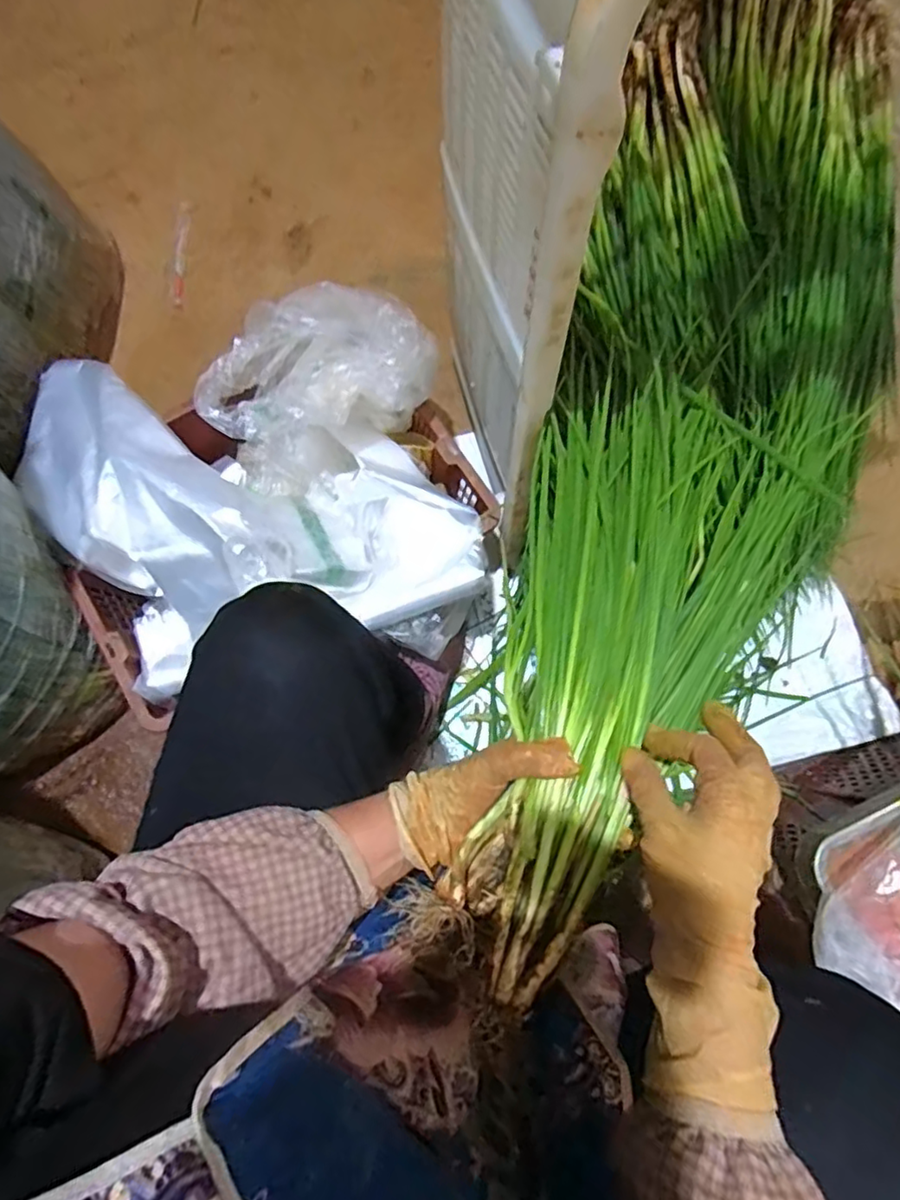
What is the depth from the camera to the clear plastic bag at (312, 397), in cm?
71.3
